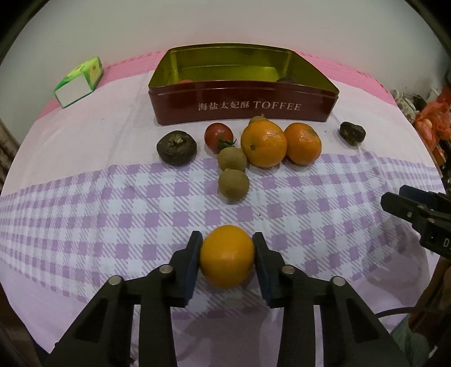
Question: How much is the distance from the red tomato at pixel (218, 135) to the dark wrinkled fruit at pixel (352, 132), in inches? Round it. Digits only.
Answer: 7

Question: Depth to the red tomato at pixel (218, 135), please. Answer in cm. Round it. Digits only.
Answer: 15

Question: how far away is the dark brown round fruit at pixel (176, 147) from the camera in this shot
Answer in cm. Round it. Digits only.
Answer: 14

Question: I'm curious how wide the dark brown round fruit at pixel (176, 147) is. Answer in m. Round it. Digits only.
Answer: 0.03

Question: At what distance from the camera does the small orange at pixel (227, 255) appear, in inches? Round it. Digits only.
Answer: 3

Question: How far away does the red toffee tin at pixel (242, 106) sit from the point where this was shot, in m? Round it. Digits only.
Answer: 0.17

